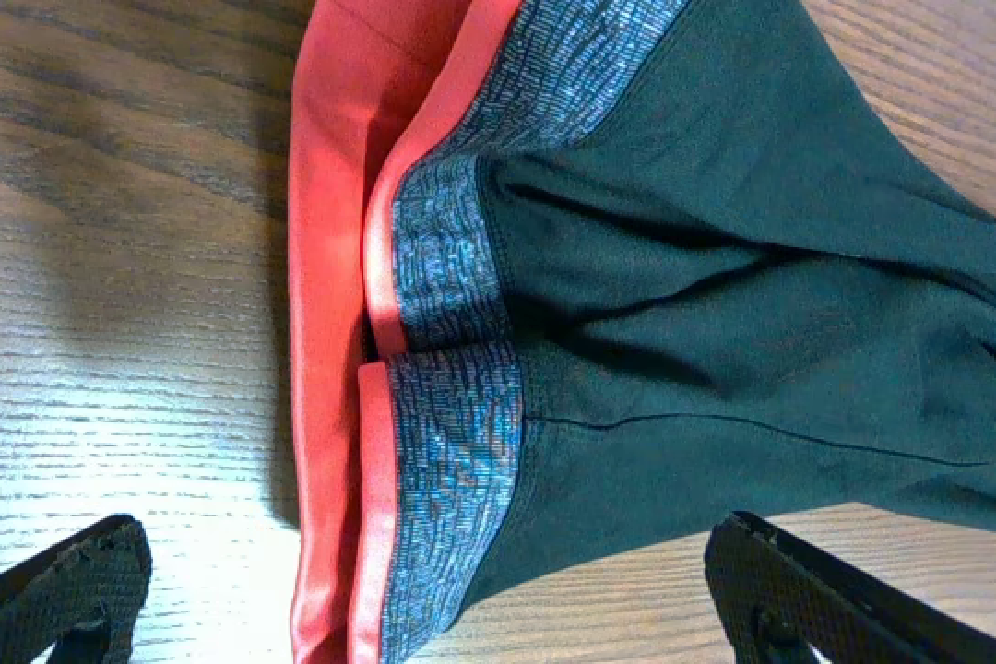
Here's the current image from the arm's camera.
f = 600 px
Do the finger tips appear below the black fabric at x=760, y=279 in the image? yes
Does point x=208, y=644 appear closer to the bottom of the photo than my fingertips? yes
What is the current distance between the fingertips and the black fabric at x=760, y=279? approximately 19.4 centimetres
